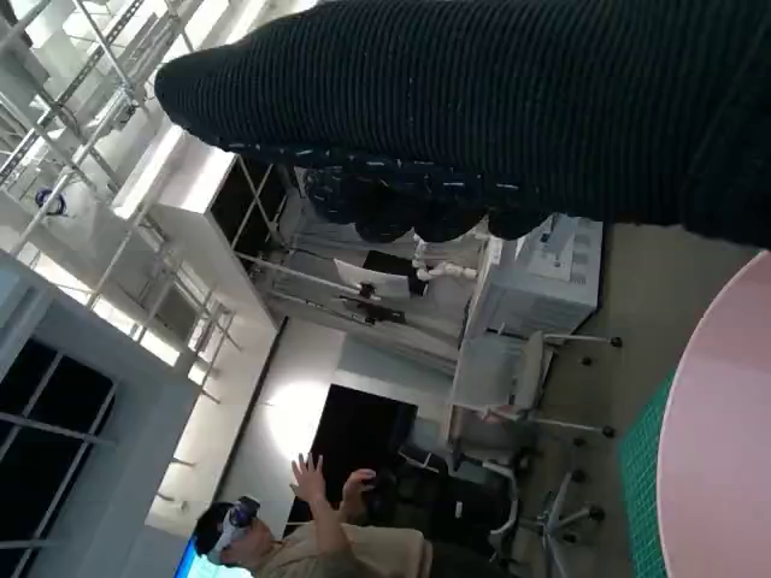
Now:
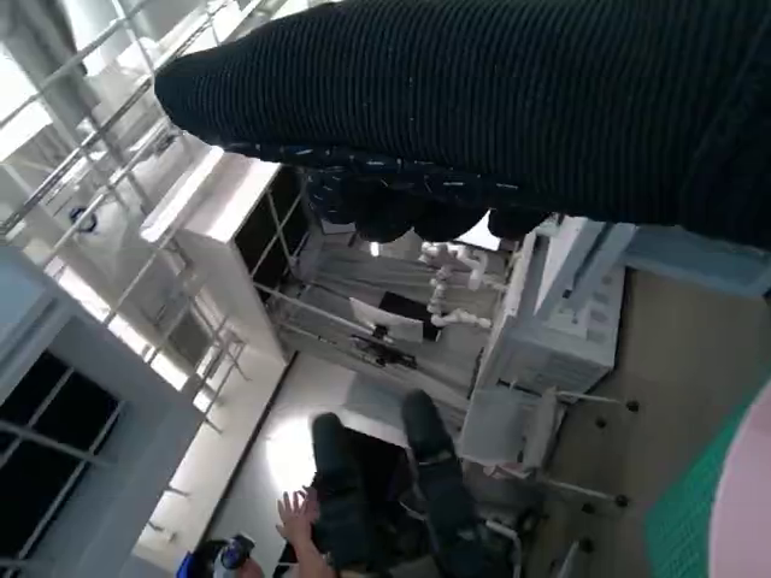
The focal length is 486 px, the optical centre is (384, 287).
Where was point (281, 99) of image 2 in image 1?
on the gripper
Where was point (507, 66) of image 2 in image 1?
on the gripper
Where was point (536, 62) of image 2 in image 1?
on the gripper
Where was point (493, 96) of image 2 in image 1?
on the gripper
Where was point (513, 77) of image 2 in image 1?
on the gripper
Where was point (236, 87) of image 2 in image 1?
on the gripper
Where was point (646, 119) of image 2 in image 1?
on the gripper
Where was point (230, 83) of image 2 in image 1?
on the gripper
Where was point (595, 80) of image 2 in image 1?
on the gripper
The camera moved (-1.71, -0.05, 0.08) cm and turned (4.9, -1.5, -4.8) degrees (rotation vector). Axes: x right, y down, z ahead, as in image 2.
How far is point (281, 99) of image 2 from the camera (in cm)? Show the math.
Same point in image 1: it moves with the camera, so can't triangulate
Depth ≈ 8.0 cm
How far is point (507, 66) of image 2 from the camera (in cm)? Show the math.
Same point in image 1: it moves with the camera, so can't triangulate
Depth ≈ 6.8 cm
